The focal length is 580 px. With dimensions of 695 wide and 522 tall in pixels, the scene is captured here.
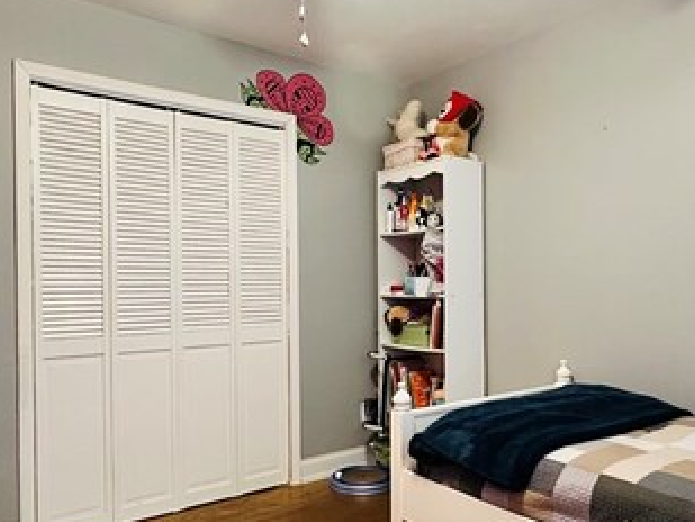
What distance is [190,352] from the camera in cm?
305

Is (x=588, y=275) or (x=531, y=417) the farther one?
(x=588, y=275)

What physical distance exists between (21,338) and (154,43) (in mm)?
1492

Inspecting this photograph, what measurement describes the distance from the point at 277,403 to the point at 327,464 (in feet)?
1.68

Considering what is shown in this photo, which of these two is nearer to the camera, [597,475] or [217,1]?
[597,475]

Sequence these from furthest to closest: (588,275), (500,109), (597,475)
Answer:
(500,109) > (588,275) > (597,475)

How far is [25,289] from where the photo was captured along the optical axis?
105 inches

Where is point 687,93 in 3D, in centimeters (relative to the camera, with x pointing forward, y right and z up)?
(229, 141, 69)

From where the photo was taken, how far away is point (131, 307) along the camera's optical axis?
9.54 ft

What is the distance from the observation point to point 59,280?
2.75 meters

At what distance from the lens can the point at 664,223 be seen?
2345 millimetres

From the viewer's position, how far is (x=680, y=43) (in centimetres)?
232

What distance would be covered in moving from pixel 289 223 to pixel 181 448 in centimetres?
131

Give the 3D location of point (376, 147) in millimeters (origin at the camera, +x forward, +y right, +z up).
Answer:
(3714, 214, 704)

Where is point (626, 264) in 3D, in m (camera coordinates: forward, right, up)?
(2.49, 1.27, -0.02)

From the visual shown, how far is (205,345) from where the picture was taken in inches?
122

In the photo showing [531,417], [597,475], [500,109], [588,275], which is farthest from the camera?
[500,109]

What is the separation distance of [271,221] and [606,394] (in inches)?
77.1

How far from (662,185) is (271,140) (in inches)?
79.4

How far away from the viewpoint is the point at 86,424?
2.77 m

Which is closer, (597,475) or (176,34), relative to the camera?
(597,475)

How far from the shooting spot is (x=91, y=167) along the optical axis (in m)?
2.84

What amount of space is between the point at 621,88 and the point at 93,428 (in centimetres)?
286
